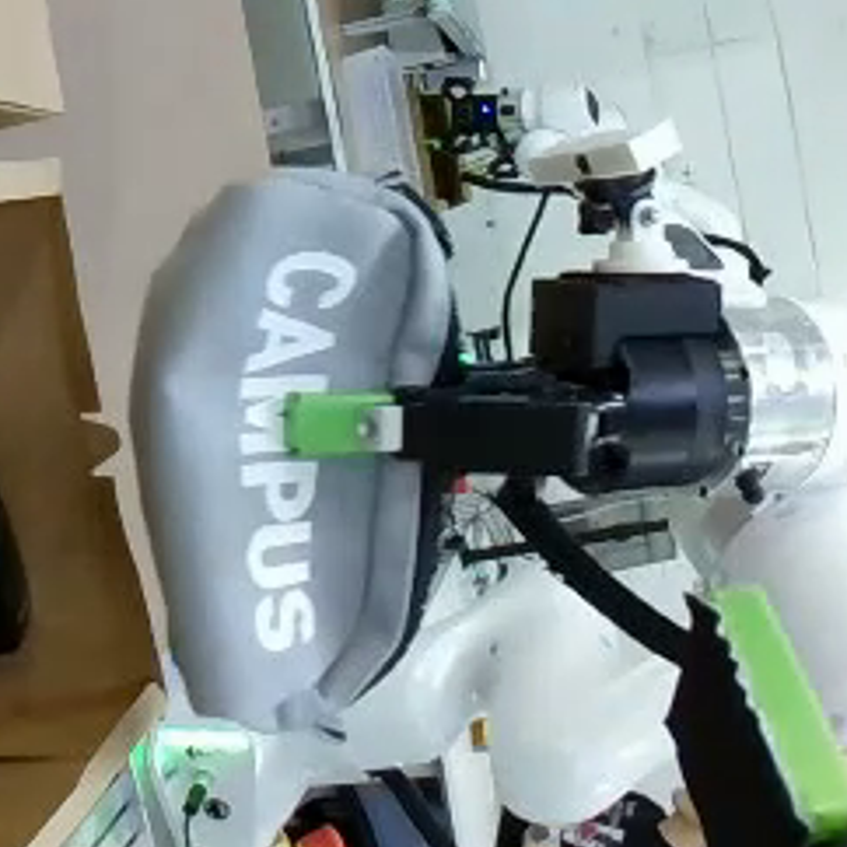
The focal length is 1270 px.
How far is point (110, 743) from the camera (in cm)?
49.4
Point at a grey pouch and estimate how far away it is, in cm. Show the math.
Location: (306, 281)
Endpoints: (261, 730), (309, 172)
Span in the image = sqrt((309 - 261)**2 + (730 - 172)**2) = 560 px
True span ~ 20.9 cm
Distance from the camera = focal length * true span / span in the image = 1270 * 20.9 / 560 = 47.4 cm
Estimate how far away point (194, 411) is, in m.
0.441
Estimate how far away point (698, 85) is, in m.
3.430
